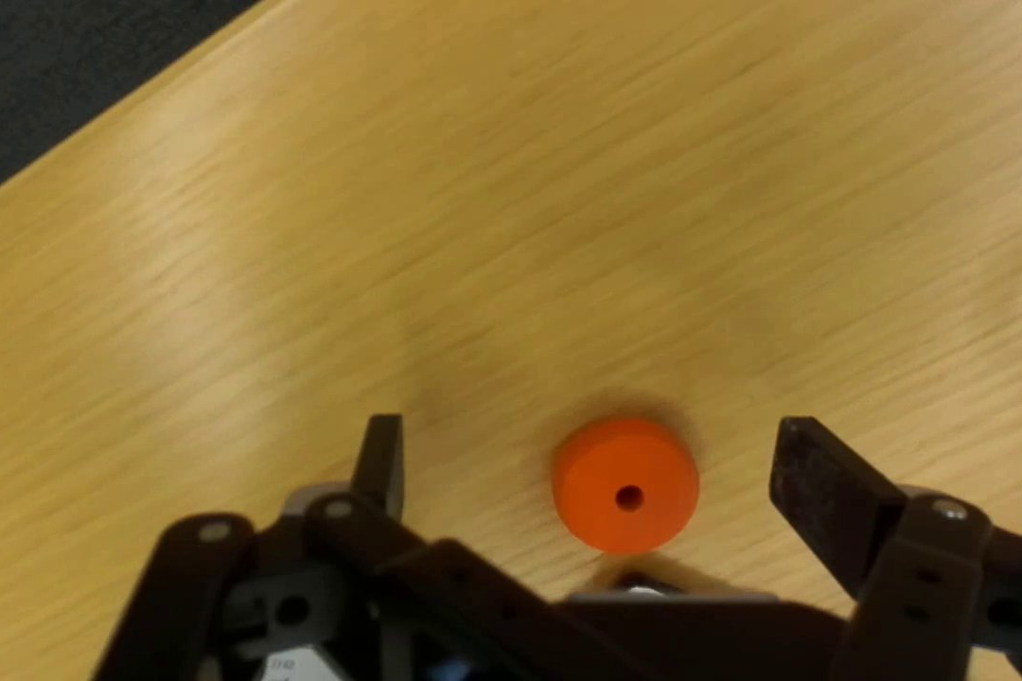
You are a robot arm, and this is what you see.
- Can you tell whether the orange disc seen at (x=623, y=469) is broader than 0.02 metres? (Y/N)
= Y
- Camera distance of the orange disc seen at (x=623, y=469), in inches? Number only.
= 6.8
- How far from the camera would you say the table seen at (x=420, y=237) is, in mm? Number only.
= 165
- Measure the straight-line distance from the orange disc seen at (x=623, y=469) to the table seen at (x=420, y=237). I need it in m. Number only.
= 0.076
